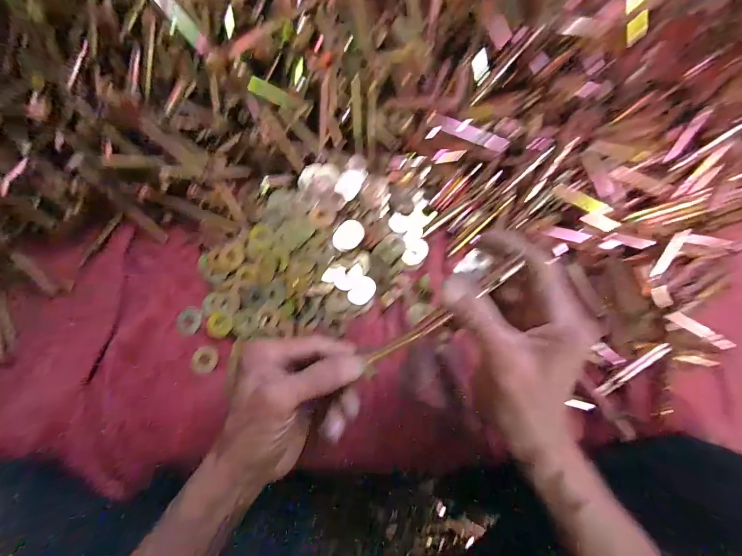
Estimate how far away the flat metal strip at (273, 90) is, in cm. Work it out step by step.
Opposite edges: (248, 82), (297, 106)
Real size ≈ 5.3 cm
Size in the image = √((297 − 248)² + (106 − 82)²) = 55 px
Focal length ≈ 340 px
Depth = focal length × real size ÷ size in the image = 340 × 5.3 ÷ 55 = 32.8 cm
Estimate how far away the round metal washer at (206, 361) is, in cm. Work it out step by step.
Opposite edges: (191, 360), (218, 360)
Real size ≈ 2.6 cm
Size in the image = 218 − 191 = 27 px
Depth = focal length × real size ÷ size in the image = 340 × 2.6 ÷ 27 = 32.7 cm
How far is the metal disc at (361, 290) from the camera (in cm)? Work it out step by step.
Opposite edges: (371, 278), (352, 303)
Real size ≈ 3.2 cm
Size in the image = √((371 − 352)² + (303 − 278)²) = 31 px
Depth = focal length × real size ÷ size in the image = 340 × 3.2 ÷ 31 = 35.1 cm
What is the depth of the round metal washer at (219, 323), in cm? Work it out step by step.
Opposite edges: (205, 325), (233, 325)
Real size ≈ 2.6 cm
Size in the image = 233 − 205 = 28 px
Depth = focal length × real size ÷ size in the image = 340 × 2.6 ÷ 28 = 31.6 cm
